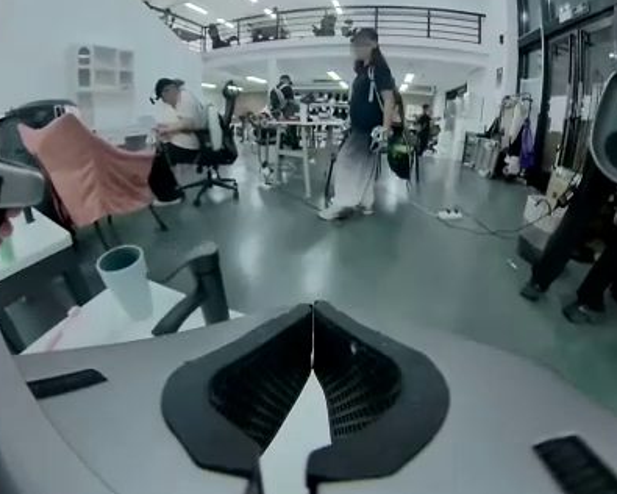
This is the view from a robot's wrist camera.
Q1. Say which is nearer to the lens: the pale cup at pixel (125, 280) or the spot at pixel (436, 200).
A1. The pale cup at pixel (125, 280)

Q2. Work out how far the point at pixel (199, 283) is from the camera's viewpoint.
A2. 30 centimeters

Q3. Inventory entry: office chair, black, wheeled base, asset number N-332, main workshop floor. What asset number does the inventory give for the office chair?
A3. The inventory gives the office chair's asset number as N-332.

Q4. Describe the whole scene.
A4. This is a large, bright indoor workspace with a smooth green-grey floor and an upper level behind a railing. Several people are around the room, some sitting and some standing, with tables, chairs and cables about. A gripper with dark, ribbed jaws fills the bottom of the view.

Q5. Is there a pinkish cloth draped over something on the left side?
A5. Yes, a pinkish cloth is draped over what looks like a chair on the left.

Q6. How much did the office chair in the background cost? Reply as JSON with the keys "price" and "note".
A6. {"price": null, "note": "The photo doesn't show what the chair cost, so I can't tell."}

